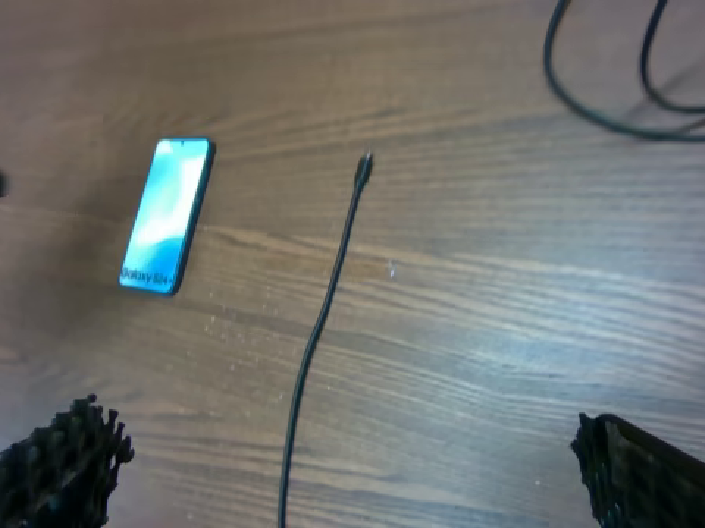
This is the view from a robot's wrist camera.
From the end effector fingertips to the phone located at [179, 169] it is 44 cm.
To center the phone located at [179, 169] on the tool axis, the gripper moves 18 cm left and 4 cm down.
